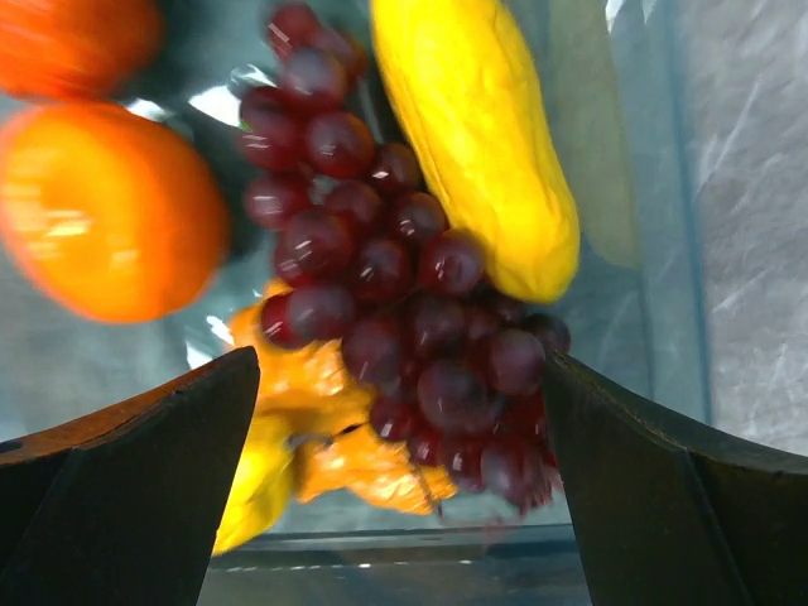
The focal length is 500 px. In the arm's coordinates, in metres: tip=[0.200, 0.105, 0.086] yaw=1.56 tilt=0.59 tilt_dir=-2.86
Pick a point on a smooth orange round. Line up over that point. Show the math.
Smooth orange round: at (114, 211)
Where the gripper would land: (396, 361)
Error right in the image ~ -0.097 m
Error up in the image ~ 0.041 m
Image right, in the arm's axes = (cos(yaw), sin(yaw)) = (cos(1.56), sin(1.56)) = (0.011, 1.000)
Image up, in the arm's axes = (-sin(yaw), cos(yaw)) = (-1.000, 0.011)
Move = error right * image right + error up * image up = -0.097 * (0.011, 1.000) + 0.041 * (-1.000, 0.011) = (-0.042, -0.097) m
Target = tip + move = (0.200, 0.105) + (-0.042, -0.097) = (0.158, 0.008) m
Length of the move = sqrt((-0.042)**2 + (-0.097)**2) = 0.106 m
Lined up before the move (within 0.02 m)? 0.106 >= 0.02, so no
